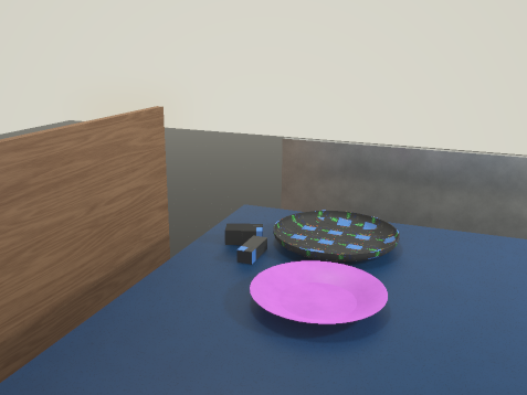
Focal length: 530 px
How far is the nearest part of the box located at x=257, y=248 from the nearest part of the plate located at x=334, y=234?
about 2 cm
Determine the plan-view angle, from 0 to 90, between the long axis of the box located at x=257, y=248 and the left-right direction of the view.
about 69 deg
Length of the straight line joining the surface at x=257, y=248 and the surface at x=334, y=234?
about 21 cm
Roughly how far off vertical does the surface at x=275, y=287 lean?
about 68 deg
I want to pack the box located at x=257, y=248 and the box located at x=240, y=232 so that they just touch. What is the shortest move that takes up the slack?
about 1 cm
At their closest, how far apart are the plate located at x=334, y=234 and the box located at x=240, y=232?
about 2 cm
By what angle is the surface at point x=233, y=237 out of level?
about 90 deg
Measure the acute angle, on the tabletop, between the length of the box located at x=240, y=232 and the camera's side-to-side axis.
about 2 deg
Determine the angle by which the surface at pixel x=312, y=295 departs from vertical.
about 90 deg
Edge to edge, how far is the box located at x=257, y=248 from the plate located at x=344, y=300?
about 7 cm
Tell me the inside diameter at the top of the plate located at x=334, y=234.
about 26 cm
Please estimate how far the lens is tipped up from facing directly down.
about 73 deg
